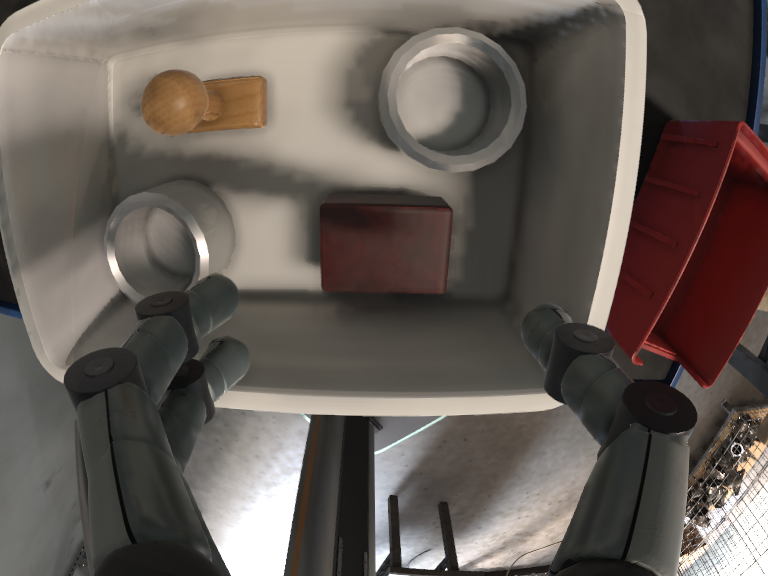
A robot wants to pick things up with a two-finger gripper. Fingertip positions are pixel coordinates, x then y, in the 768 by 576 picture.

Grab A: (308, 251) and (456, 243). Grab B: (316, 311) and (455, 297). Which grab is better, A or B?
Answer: A

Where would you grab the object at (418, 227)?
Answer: [[309, 228], [455, 243]]

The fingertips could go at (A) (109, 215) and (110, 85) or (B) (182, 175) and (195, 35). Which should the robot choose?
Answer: B

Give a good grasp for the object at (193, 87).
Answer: [[181, 156], [199, 53]]

